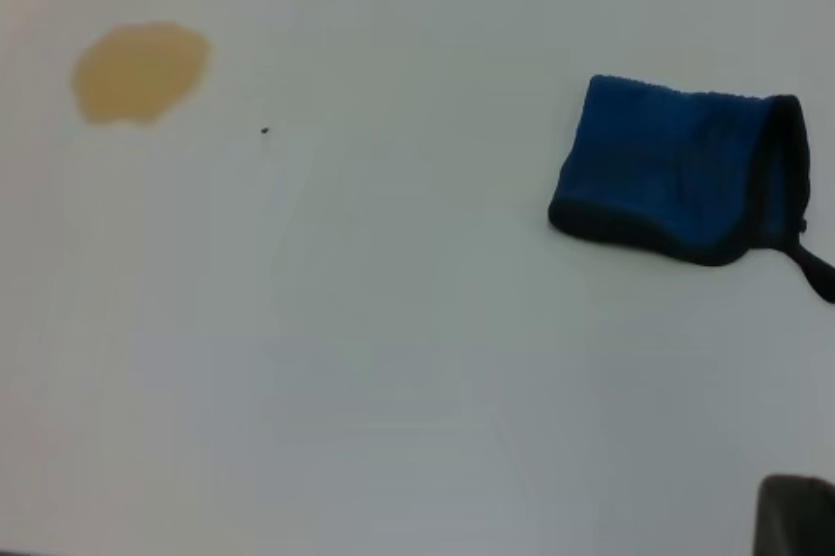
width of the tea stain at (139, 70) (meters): 0.072
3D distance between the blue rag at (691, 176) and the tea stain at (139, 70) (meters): 0.318
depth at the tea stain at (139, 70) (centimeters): 62.2
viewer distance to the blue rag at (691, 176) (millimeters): 572
